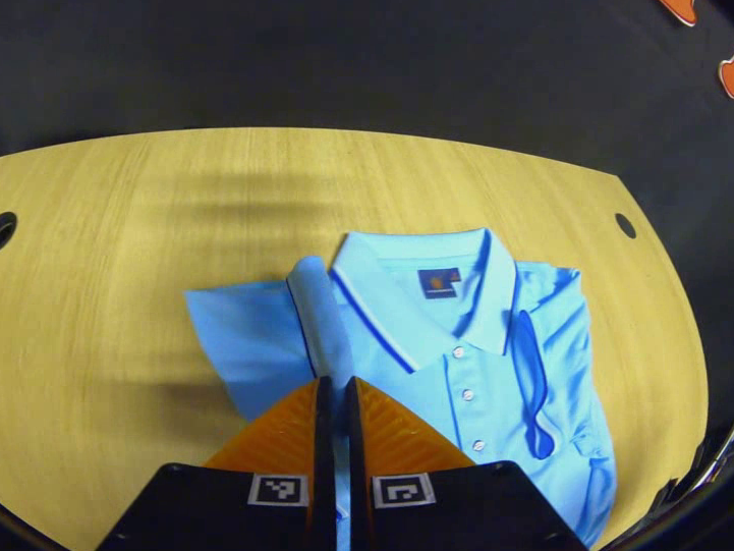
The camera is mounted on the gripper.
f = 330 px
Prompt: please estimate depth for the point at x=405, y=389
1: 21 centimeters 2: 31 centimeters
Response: 1

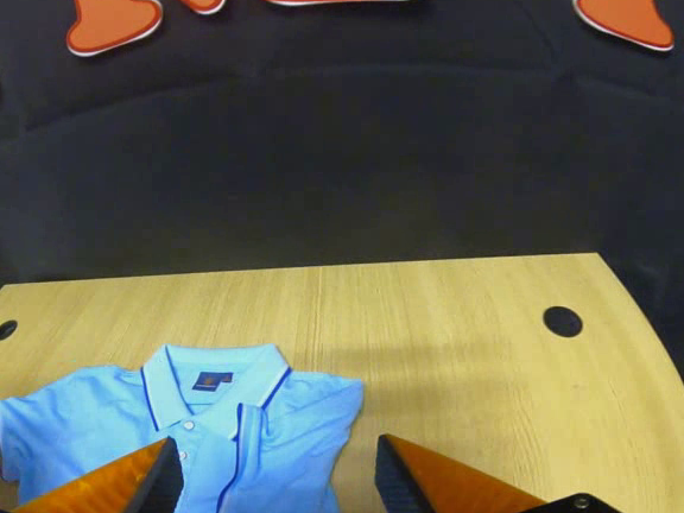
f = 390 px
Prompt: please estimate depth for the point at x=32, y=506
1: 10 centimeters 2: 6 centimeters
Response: 2

